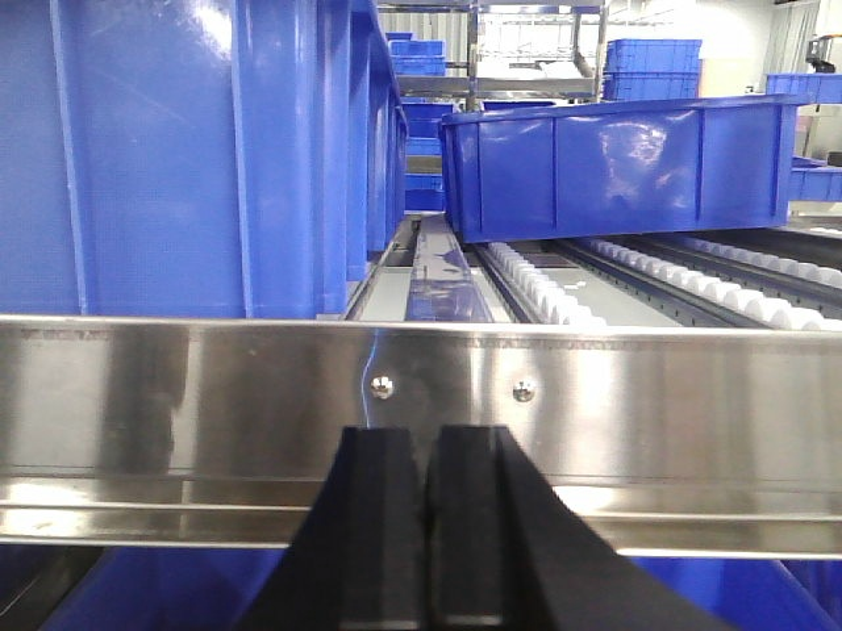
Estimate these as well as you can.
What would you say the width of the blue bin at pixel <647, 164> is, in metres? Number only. 0.165
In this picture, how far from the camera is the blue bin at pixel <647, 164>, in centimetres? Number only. 84.3
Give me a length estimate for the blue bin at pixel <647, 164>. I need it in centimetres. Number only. 44.2
